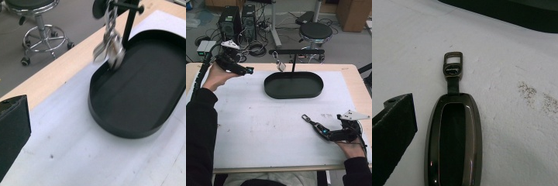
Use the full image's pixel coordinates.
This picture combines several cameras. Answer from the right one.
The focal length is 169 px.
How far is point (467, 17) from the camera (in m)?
0.247
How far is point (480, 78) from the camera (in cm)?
17.4
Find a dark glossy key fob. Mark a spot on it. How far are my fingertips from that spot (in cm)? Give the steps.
Where the fingertips would meet: at (490, 105), depth ≈ 11.2 cm
Dark glossy key fob: at (453, 135), depth ≈ 12.6 cm
Ahead = object depth − fingertip depth = 12.6 − 11.2 = 1.4 cm
Right of the fingertips ≈ -2.6 cm
Down from the fingertips ≈ 2.3 cm
Straight-line distance = √(ahead² + right² + down²) = √(1.4² + (-2.6)² + 2.3²) = 3.7 cm
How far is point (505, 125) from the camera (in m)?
0.142
